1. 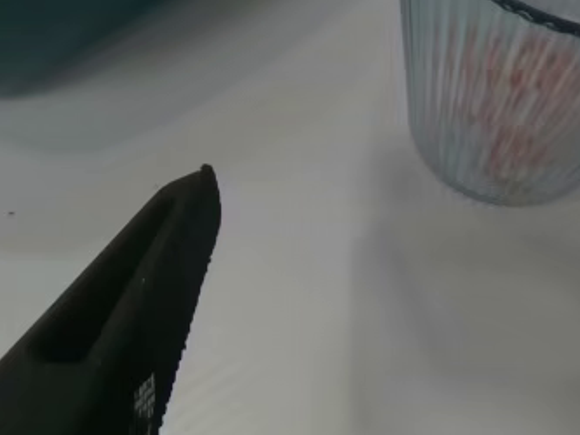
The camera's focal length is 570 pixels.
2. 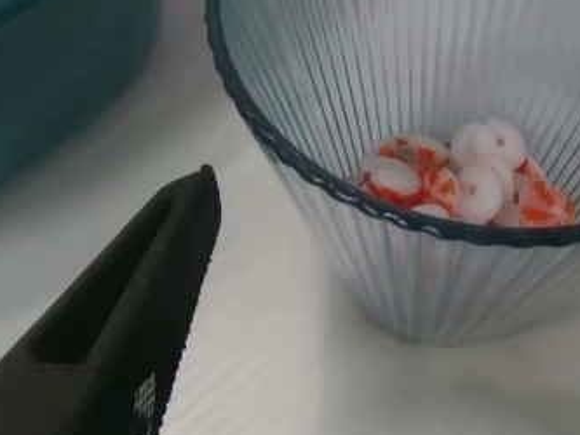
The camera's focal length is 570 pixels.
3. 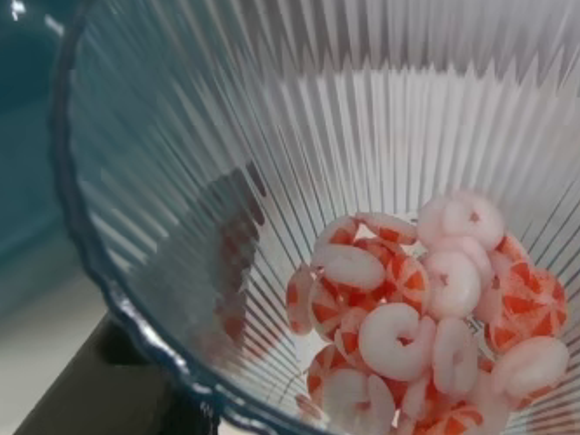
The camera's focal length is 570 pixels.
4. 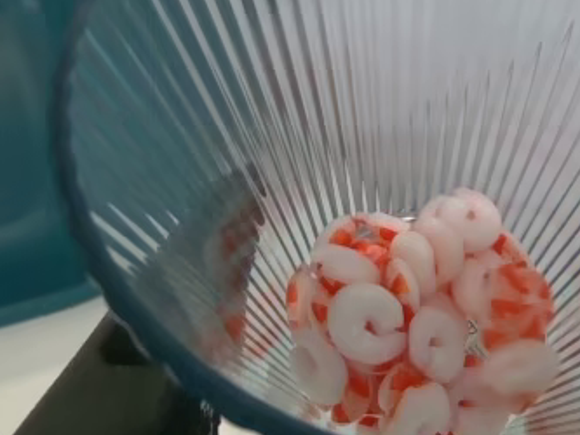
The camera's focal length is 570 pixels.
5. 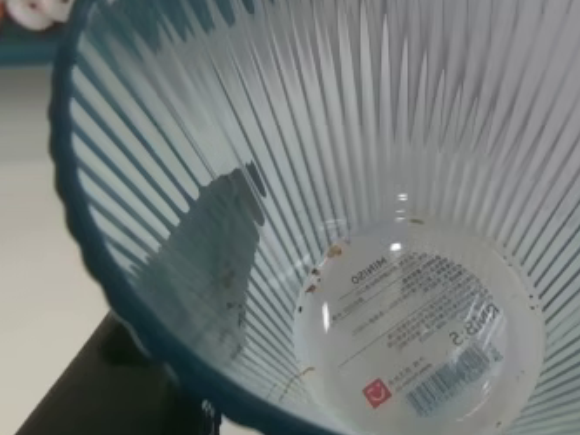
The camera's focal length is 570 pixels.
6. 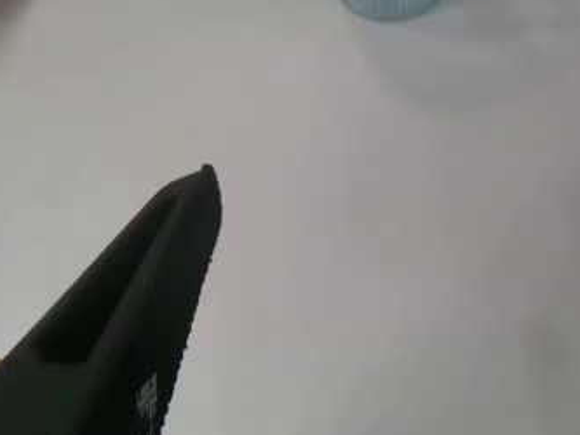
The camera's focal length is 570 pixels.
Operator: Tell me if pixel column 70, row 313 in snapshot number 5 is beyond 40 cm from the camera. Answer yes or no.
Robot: No.
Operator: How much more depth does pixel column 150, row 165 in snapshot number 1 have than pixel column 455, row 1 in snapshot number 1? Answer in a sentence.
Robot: How much farther pixel column 150, row 165 in snapshot number 1 is than pixel column 455, row 1 in snapshot number 1 from the camera: 11.8 cm.
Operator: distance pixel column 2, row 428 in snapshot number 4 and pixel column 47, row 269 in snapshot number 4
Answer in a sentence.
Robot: As the crow flies, pixel column 2, row 428 in snapshot number 4 to pixel column 47, row 269 in snapshot number 4 is 6.3 cm.
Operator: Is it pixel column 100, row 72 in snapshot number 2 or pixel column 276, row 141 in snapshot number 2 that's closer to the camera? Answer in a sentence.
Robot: Of pixel column 100, row 72 in snapshot number 2 and pixel column 276, row 141 in snapshot number 2, the shallower in depth is pixel column 276, row 141 in snapshot number 2.
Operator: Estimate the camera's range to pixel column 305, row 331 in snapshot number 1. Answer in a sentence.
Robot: The camera sees pixel column 305, row 331 in snapshot number 1 at a depth of 18.9 cm.
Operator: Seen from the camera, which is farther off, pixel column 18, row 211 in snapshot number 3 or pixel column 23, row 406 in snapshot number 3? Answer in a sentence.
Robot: In terms of distance to the camera, between pixel column 18, row 211 in snapshot number 3 and pixel column 23, row 406 in snapshot number 3 the larger belongs to pixel column 18, row 211 in snapshot number 3.
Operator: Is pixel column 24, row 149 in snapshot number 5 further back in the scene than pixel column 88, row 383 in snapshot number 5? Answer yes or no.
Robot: Yes.
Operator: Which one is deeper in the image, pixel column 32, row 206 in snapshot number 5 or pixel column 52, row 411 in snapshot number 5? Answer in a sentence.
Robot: Looking at pixel column 52, row 411 in snapshot number 5 and pixel column 32, row 206 in snapshot number 5, the one further back is pixel column 32, row 206 in snapshot number 5.
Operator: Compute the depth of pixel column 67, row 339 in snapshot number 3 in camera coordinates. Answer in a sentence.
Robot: Pixel column 67, row 339 in snapshot number 3 lies at roughly 22.6 cm from the camera.
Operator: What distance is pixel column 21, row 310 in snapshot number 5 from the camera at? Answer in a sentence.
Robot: The image puts pixel column 21, row 310 in snapshot number 5 at a depth of 22.9 cm.
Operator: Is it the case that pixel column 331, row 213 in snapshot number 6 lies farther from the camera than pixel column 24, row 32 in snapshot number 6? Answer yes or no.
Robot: No.
